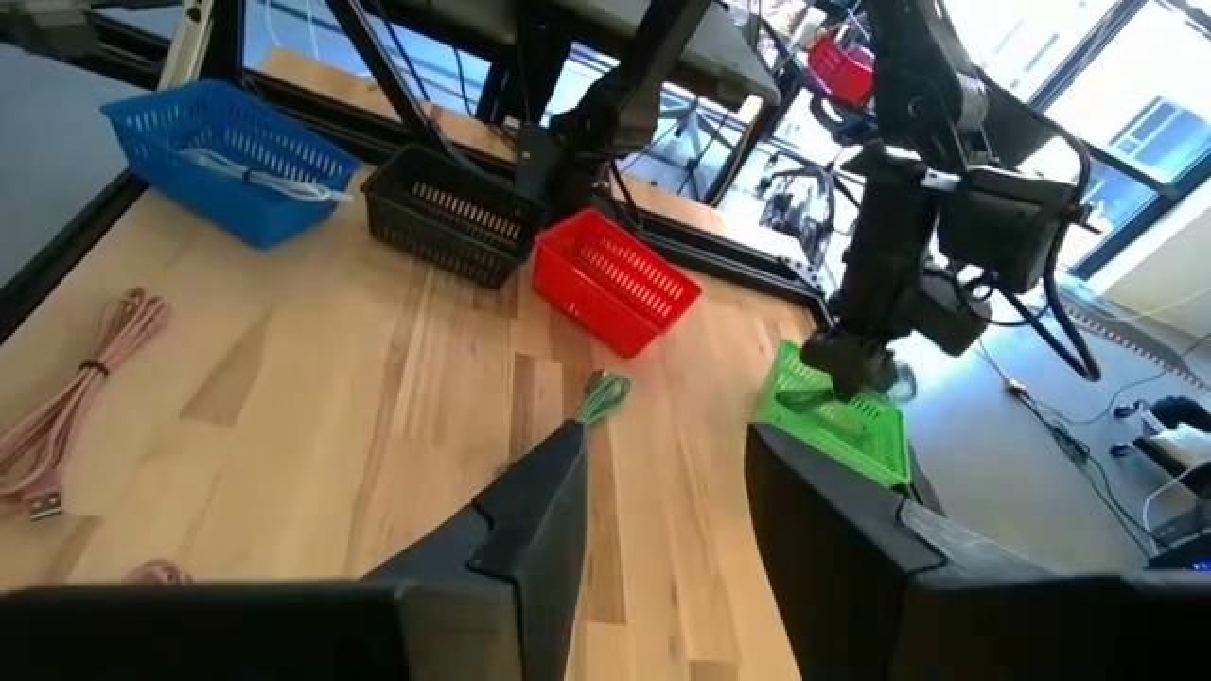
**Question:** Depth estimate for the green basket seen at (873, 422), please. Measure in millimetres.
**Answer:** The camera is 658 millimetres from the green basket seen at (873, 422).

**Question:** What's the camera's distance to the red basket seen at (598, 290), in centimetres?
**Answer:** Looks like 57.5 centimetres.

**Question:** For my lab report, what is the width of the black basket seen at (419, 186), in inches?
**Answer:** About 6.1 inches across.

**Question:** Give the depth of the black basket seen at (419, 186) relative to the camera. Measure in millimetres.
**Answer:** Roughly 628 millimetres.

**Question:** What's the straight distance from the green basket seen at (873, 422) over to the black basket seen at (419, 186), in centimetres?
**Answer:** 54.0 centimetres

